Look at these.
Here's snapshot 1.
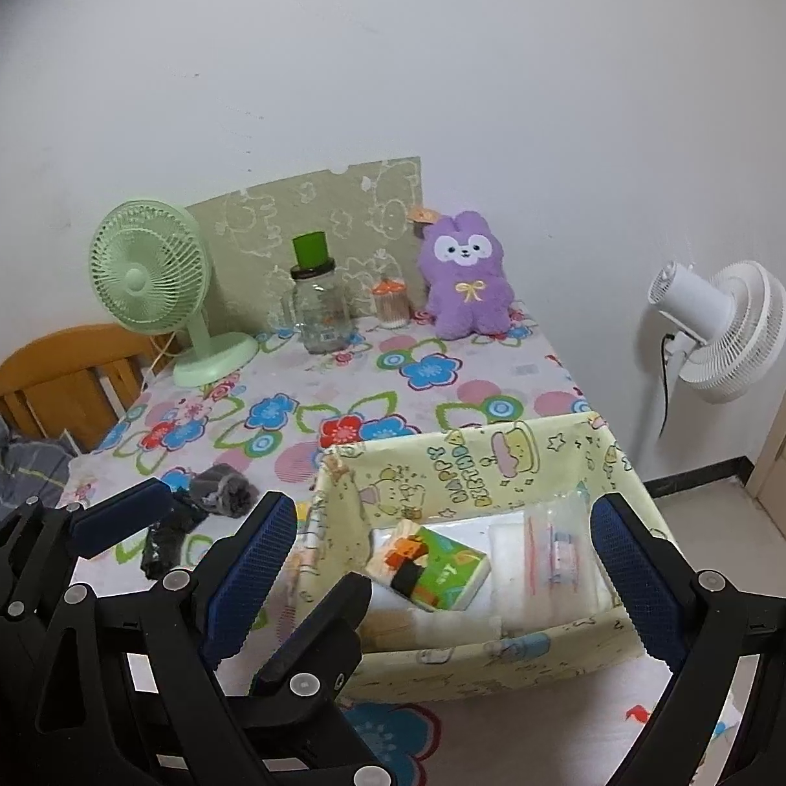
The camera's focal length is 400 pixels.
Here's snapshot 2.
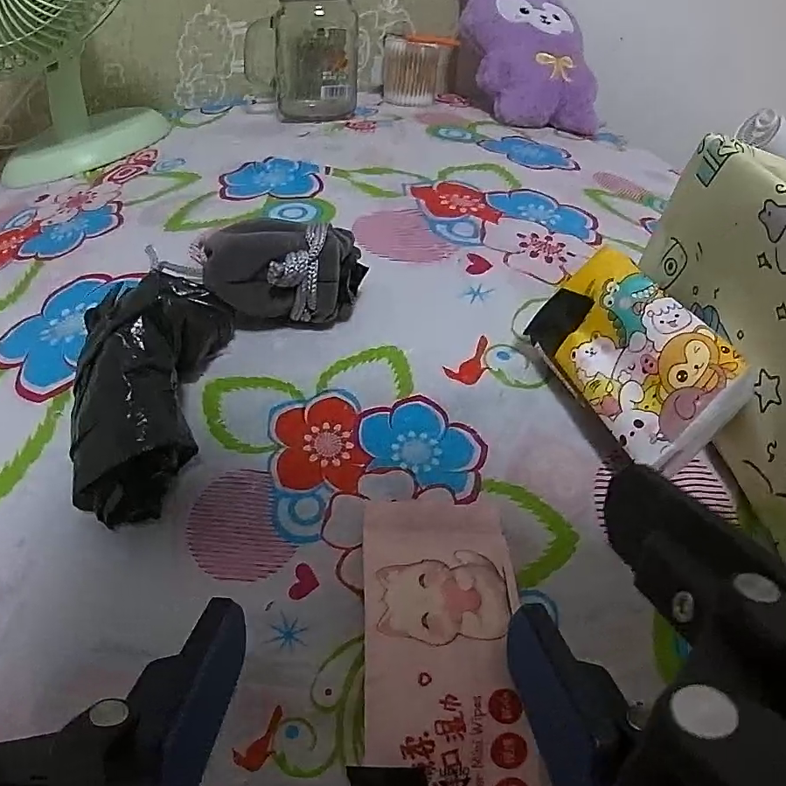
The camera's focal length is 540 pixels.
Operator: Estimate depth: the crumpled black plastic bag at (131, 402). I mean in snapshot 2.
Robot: 5.6 inches.
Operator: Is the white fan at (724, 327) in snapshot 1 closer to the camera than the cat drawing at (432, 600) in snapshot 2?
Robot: No.
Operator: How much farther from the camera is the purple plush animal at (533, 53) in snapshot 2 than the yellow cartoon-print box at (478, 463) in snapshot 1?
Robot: 4.6 inches.
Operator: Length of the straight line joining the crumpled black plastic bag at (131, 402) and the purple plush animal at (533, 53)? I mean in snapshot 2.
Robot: 20.2 inches.
